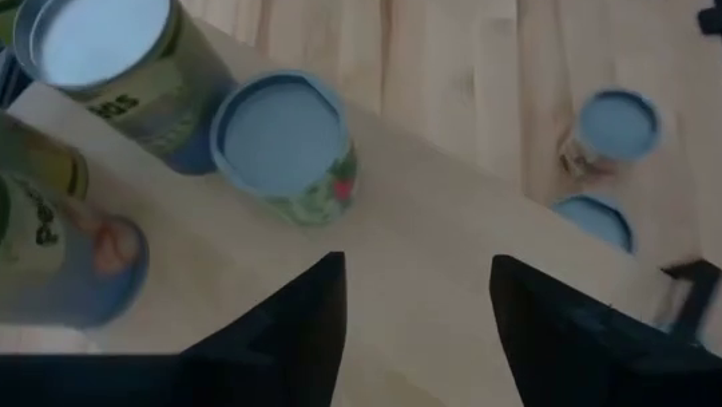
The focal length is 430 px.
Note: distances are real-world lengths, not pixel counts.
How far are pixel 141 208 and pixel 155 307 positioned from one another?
6.1 cm

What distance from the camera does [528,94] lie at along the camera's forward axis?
1.344 feet

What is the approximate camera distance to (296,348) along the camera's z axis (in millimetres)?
63

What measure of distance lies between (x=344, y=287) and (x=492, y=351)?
0.483 feet

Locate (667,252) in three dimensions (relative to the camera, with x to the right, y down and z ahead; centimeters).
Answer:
(26.0, 4.2, 34.9)

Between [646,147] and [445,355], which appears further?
[646,147]

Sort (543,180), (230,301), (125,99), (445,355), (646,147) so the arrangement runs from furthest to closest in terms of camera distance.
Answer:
(543,180)
(646,147)
(230,301)
(445,355)
(125,99)

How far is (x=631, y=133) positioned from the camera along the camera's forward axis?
330 mm

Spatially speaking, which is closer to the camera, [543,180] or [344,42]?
[543,180]

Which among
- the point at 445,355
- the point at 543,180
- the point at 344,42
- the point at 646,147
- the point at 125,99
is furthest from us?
the point at 344,42

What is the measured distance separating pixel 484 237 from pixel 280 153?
11.6 centimetres

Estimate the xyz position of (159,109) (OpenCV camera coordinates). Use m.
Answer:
(-0.090, -0.042, 0.200)

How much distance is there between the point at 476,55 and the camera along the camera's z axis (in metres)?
0.430

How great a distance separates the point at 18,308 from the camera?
0.188 meters

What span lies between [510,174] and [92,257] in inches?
12.62

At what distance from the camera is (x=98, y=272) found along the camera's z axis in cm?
21.4

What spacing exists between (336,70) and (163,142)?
25.9 cm

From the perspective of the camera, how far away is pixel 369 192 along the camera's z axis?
0.249m

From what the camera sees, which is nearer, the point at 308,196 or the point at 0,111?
the point at 308,196

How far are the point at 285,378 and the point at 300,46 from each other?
0.449 metres

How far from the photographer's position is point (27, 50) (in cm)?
18.2

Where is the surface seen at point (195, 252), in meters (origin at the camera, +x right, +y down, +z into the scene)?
(-0.094, 0.028, 0.252)

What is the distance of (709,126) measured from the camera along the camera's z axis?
1.233ft
